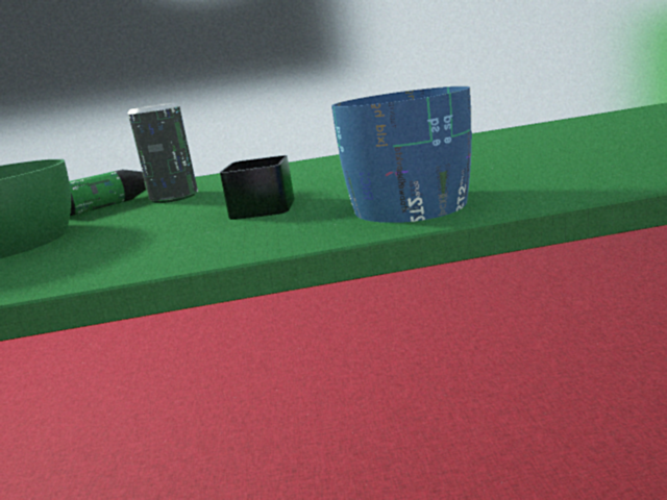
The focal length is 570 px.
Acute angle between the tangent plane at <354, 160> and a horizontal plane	85°
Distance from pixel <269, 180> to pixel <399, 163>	161 millimetres
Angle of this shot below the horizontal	18°
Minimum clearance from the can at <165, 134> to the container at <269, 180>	116 millimetres
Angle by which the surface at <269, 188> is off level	90°
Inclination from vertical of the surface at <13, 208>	9°
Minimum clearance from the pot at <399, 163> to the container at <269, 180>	71 millimetres
